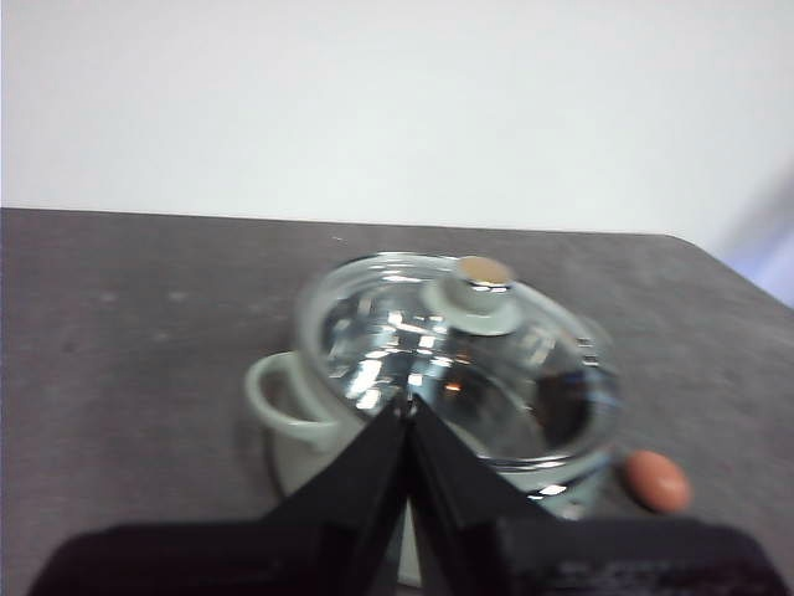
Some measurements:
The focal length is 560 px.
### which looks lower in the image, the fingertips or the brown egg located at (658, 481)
the brown egg located at (658, 481)

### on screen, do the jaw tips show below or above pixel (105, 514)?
above

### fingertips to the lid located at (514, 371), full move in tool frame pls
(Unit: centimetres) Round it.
10 right, 16 down and 33 forward

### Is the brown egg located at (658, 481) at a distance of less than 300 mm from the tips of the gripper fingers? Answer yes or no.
no

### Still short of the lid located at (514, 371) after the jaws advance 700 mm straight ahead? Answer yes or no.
no

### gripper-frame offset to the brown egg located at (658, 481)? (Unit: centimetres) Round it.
21 right, 24 down and 28 forward

